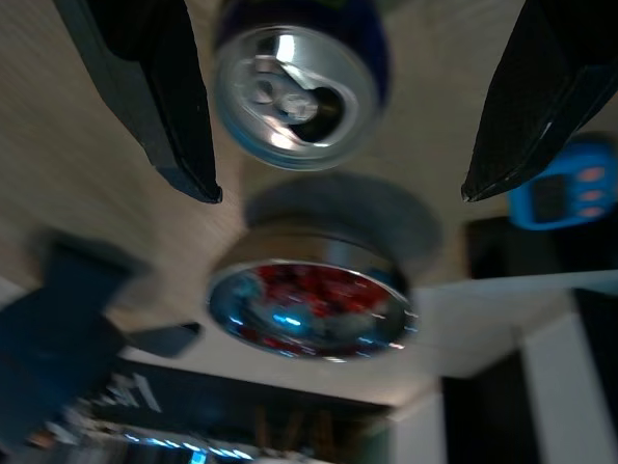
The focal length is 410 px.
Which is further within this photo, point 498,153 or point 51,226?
point 51,226

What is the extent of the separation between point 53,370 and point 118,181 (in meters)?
0.18

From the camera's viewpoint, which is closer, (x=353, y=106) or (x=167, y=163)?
(x=167, y=163)

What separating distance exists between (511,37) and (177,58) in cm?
6.7

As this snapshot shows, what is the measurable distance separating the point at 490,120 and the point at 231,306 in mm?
322

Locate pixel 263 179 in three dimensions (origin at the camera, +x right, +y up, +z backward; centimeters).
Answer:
(-3.4, 4.0, -31.5)

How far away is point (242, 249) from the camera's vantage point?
1.088 ft

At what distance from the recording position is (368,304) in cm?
38.8

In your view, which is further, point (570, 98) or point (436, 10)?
point (436, 10)

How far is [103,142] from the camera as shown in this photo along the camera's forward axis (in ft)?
1.00

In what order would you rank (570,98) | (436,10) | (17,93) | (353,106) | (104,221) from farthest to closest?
(104,221) > (17,93) > (436,10) > (353,106) > (570,98)

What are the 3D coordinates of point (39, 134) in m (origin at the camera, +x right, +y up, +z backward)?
(-0.202, 0.073, -0.309)

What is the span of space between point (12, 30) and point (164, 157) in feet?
0.77

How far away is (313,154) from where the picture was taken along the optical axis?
6.37 inches

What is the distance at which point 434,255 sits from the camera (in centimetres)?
36.2

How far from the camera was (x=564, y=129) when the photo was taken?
7.6 centimetres

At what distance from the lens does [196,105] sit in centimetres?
8.7

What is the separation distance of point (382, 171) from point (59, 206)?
0.997ft

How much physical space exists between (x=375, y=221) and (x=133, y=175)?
200 millimetres

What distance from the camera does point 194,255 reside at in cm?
42.1

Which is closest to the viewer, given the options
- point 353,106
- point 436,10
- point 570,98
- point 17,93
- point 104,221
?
point 570,98

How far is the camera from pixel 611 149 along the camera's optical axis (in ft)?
0.88

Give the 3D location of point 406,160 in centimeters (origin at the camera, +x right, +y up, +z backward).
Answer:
(6.6, 4.8, -28.0)
